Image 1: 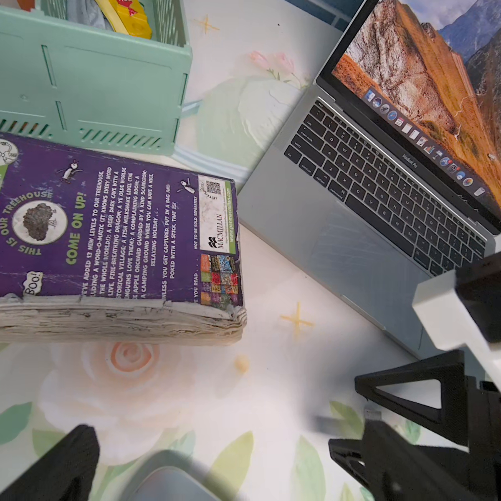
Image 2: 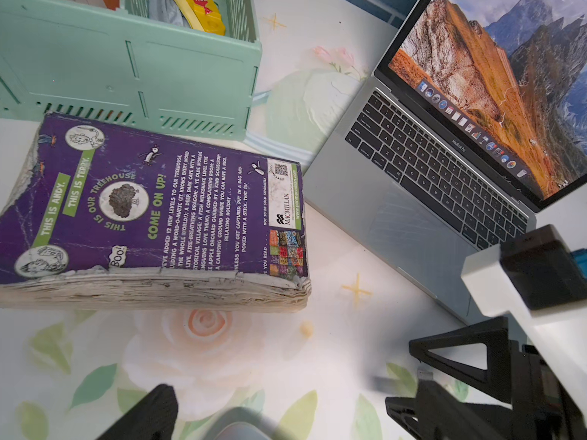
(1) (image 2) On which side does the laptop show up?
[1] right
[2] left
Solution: 1
